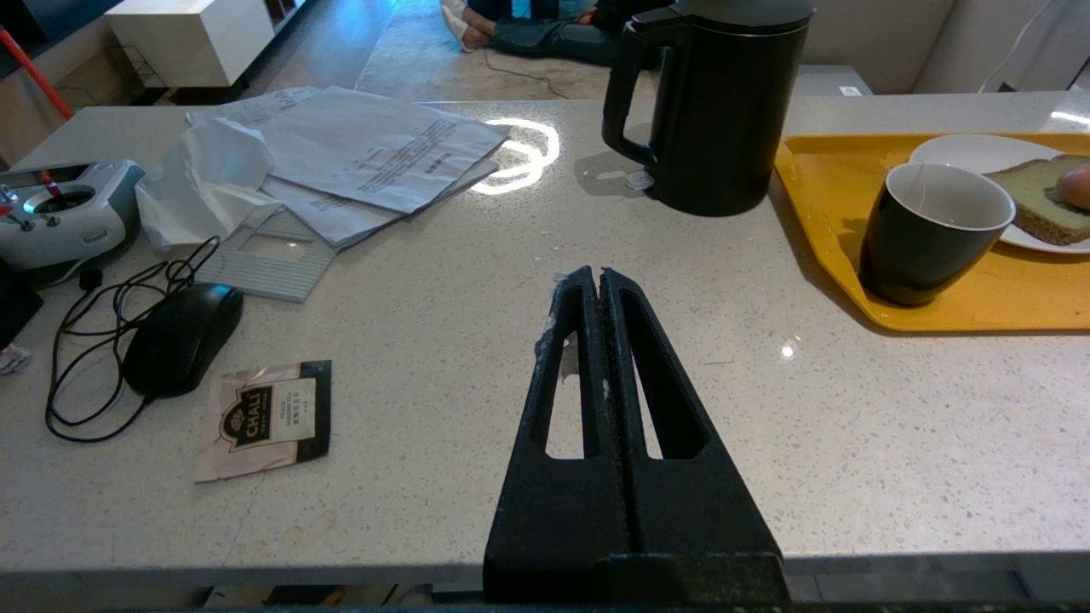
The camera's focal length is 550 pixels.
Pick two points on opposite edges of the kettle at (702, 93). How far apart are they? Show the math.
Actual size ~ 16.8 cm
Opposite edges: (612, 70), (784, 115)
Size in the image = sqrt((784 - 612)**2 + (115 - 70)**2) = 178 px
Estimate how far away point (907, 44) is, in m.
2.013
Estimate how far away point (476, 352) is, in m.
0.452
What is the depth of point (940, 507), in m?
0.361
